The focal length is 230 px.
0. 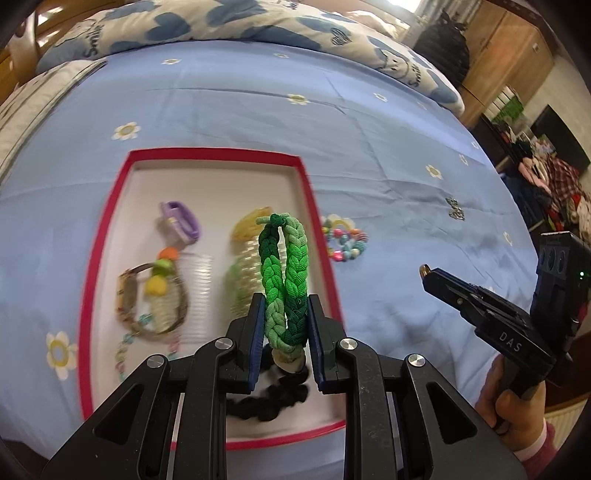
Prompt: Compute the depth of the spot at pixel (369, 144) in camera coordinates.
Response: The depth is 376 mm.

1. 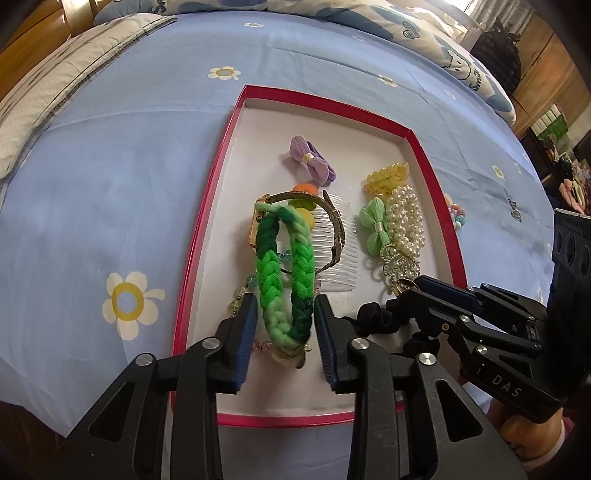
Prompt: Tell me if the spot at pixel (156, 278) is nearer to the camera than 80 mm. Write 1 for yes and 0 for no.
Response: 0

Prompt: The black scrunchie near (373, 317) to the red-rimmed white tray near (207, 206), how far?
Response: That's roughly 126 mm.

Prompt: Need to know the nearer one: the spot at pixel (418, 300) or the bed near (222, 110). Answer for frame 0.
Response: The spot at pixel (418, 300), it seems.

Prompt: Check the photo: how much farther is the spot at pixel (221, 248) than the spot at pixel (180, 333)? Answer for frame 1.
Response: 48 mm more distance.

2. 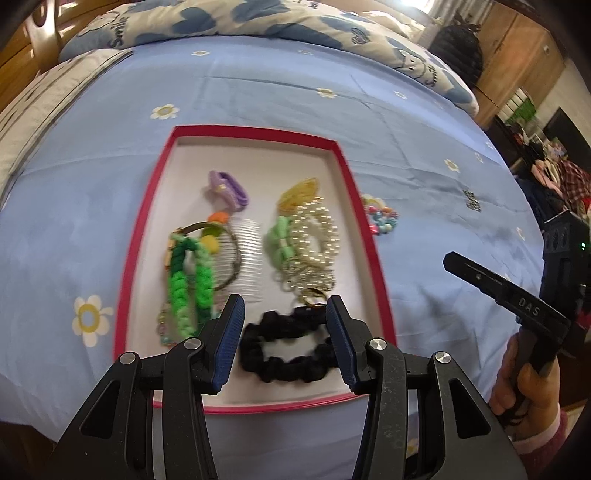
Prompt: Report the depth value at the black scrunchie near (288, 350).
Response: Roughly 165 mm.

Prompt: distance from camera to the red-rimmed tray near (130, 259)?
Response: About 150 mm.

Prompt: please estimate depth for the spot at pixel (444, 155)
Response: Roughly 420 mm from the viewpoint.

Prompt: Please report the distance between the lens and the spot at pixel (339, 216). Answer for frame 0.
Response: Depth: 271 mm.

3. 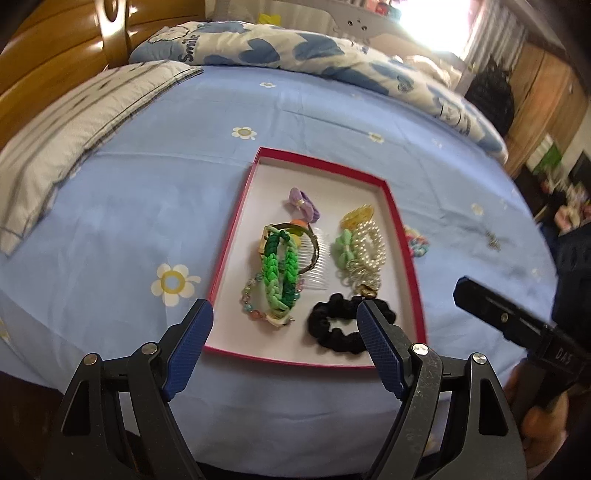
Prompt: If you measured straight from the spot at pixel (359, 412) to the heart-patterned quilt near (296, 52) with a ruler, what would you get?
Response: That's roughly 989 mm.

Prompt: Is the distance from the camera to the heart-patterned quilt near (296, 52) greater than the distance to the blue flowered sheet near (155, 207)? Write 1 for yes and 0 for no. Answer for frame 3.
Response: 1

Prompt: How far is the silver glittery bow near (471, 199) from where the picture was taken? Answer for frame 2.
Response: Maybe 369 mm.

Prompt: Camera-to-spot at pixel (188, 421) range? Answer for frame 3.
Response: About 133 mm.

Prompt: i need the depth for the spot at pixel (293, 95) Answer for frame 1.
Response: I'd estimate 215 mm.

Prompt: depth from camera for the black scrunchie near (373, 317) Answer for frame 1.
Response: Estimated at 129 mm.

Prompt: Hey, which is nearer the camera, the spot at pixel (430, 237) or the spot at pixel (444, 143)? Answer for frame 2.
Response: The spot at pixel (430, 237) is nearer the lens.

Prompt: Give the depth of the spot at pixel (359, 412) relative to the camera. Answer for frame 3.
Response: Roughly 159 mm from the viewpoint.

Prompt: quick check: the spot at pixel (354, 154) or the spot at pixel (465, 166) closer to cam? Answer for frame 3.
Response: Pretty sure it's the spot at pixel (354, 154).

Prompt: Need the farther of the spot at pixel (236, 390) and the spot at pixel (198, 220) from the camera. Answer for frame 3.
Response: the spot at pixel (198, 220)

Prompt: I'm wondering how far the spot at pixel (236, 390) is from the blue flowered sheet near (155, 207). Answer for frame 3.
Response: Approximately 229 mm.

